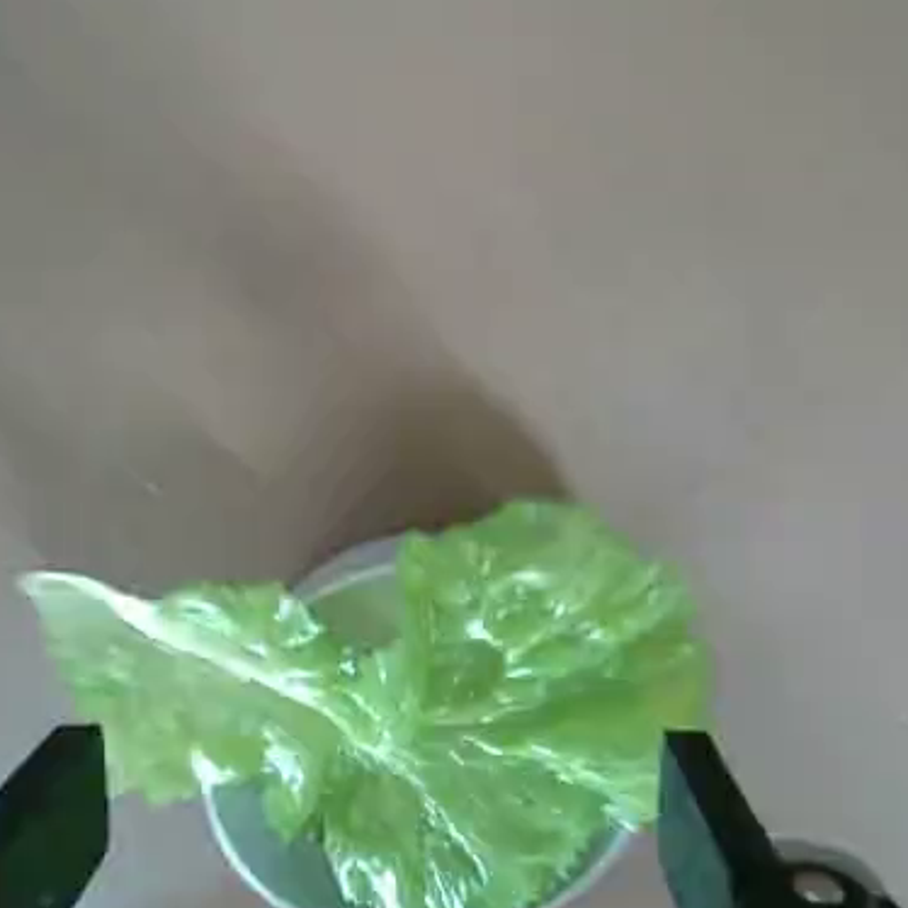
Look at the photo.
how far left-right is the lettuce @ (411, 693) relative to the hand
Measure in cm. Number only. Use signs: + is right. +0.1
